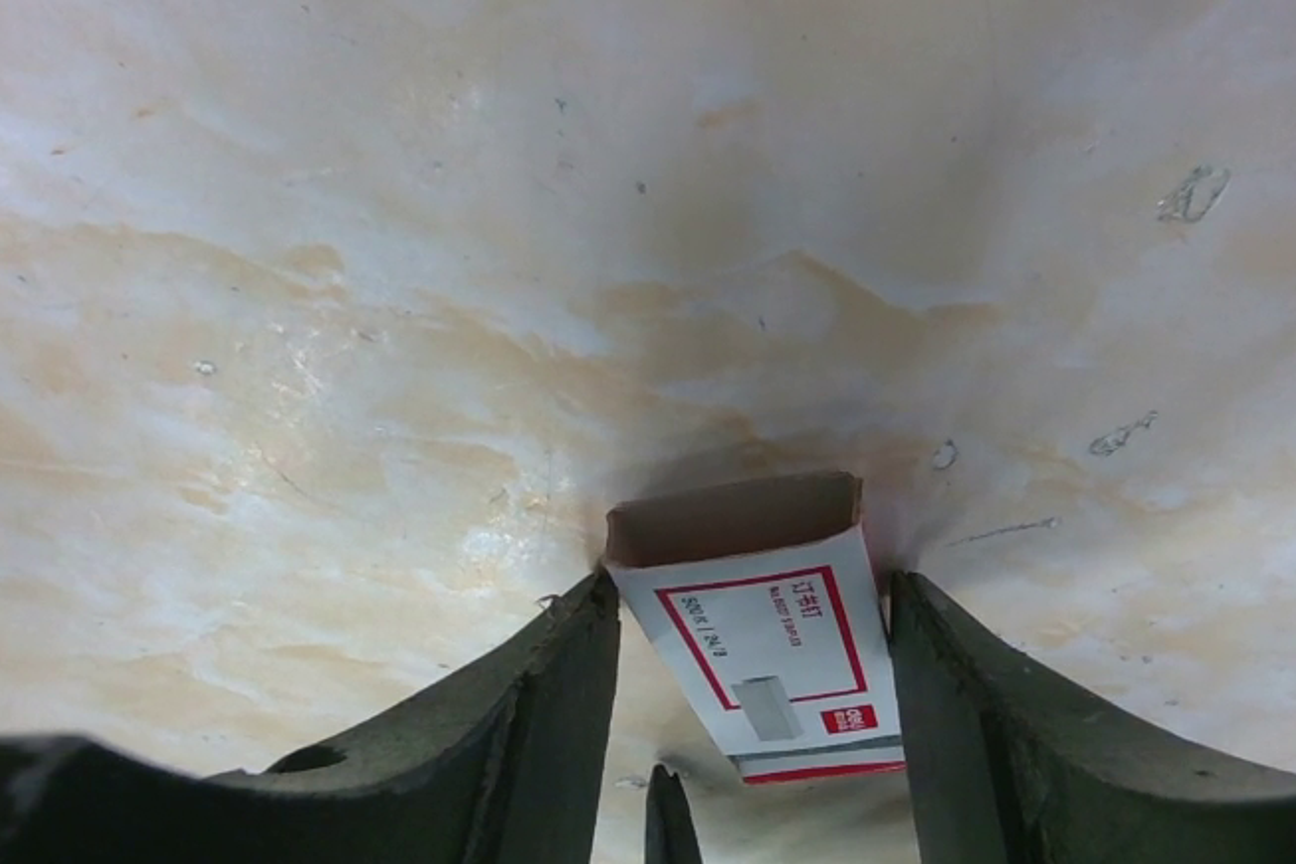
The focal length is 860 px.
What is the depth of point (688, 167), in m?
0.09
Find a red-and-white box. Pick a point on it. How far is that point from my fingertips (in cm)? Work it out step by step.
Where the fingertips would meet: at (751, 587), depth ≈ 14.9 cm
Red-and-white box: at (734, 559), depth ≈ 12.9 cm
Forward = object depth − fingertip depth = 12.9 − 14.9 = -2.0 cm
Right of the fingertips ≈ -0.3 cm
Down from the fingertips ≈ -0.7 cm
Distance = √(forward² + right² + down²) = √((-2.0)² + (-0.3)² + (-0.7)²) = 2.1 cm
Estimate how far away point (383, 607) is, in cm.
15.4
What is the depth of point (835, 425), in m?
0.12
